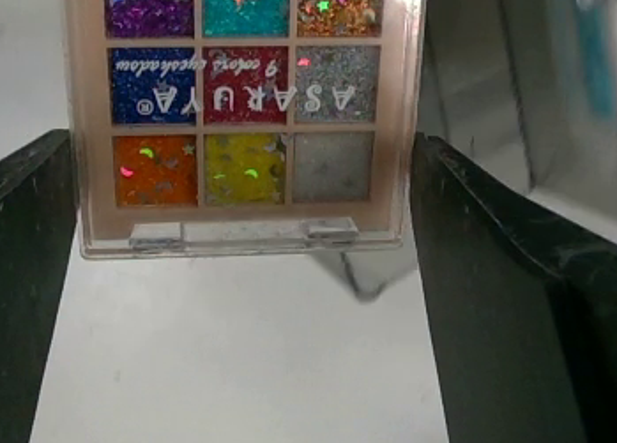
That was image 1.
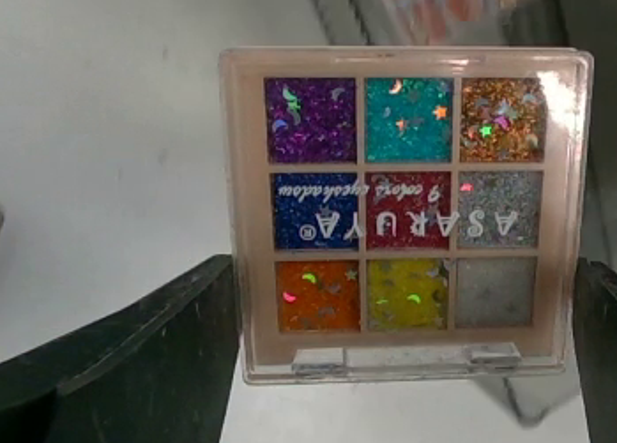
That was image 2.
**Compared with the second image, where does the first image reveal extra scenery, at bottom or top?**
bottom

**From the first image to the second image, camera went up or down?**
up

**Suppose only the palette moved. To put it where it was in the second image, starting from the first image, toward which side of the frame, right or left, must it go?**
right

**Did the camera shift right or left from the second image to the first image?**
right

